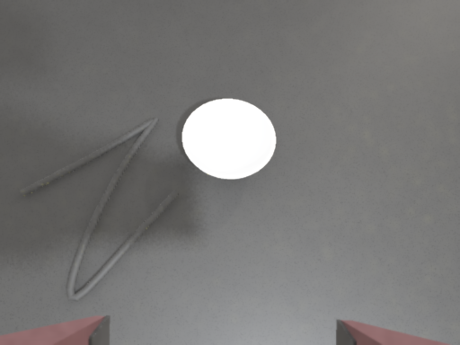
claw alignment to the bowl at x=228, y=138 = Right 0.3 cm; up 8.4 cm
claw alignment to point x=228, y=121 = Right 0.3 cm; up 10.3 cm
claw alignment to point x=108, y=74 = Left 13.6 cm; up 16.2 cm
